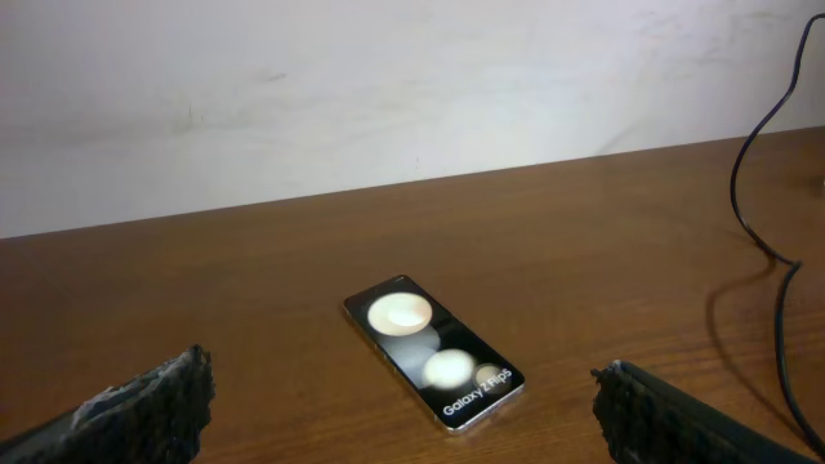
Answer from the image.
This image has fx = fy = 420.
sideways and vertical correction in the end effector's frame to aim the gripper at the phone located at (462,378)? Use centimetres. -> right: 3.6, then down: 15.6
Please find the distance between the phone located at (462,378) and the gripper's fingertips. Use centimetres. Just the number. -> 22.4
